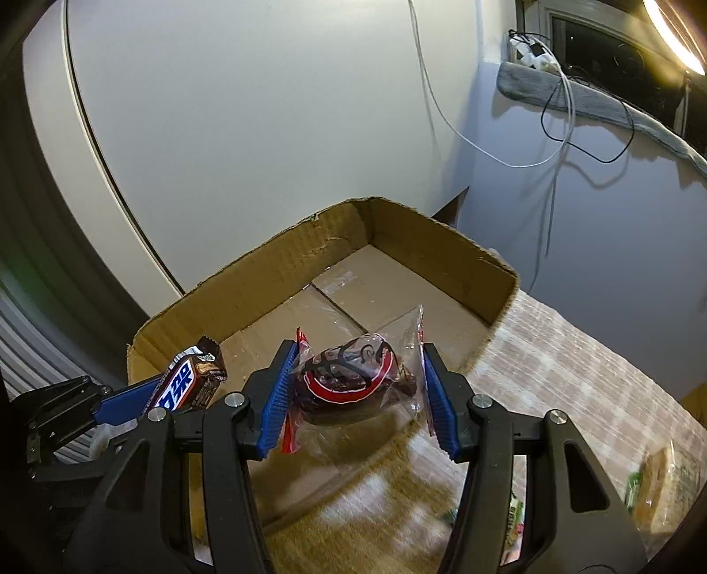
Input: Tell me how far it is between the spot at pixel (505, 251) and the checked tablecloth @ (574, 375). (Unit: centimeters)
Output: 54.3 cm.
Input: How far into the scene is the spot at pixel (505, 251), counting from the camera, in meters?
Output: 0.634 m.
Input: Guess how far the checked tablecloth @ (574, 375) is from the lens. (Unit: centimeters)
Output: 16.0 cm.
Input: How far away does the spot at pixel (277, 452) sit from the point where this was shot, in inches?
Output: 6.0 in.
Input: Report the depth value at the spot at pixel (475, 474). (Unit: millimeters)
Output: 46 mm.
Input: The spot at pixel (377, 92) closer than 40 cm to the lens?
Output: Yes.
